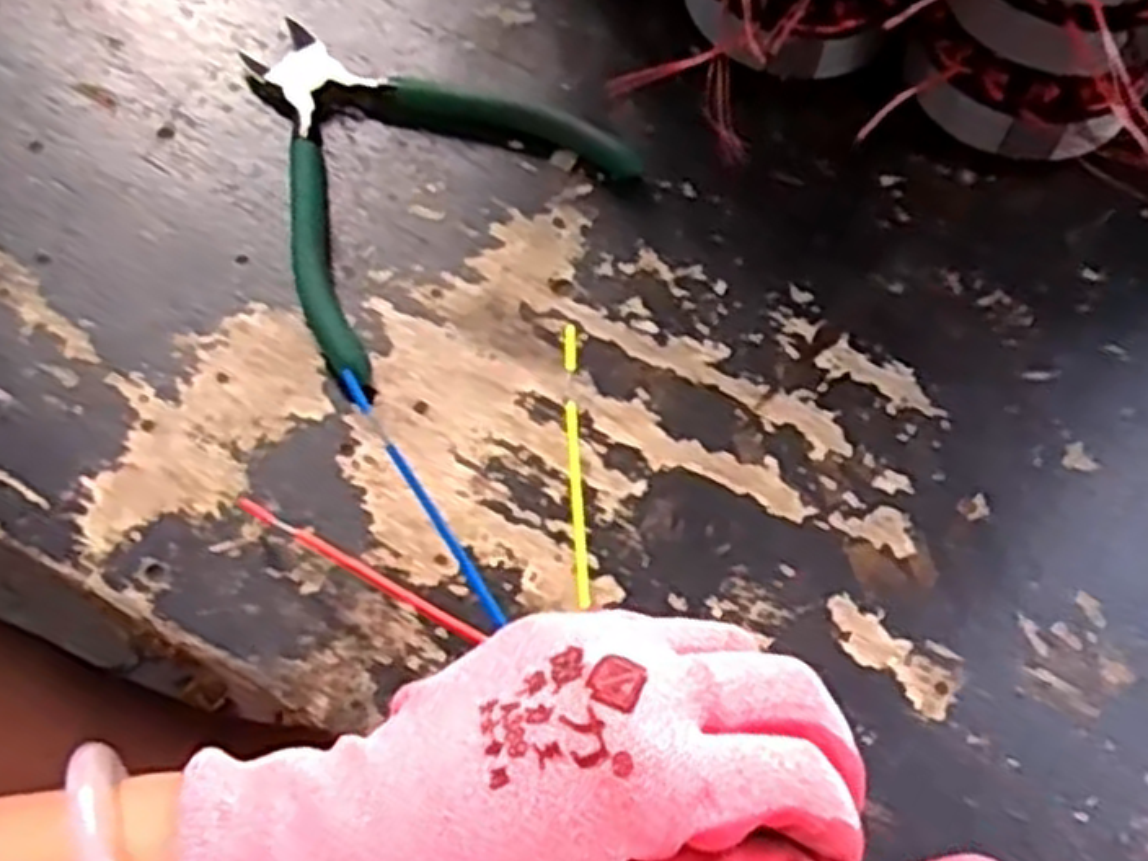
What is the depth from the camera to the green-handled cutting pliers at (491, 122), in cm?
42.0
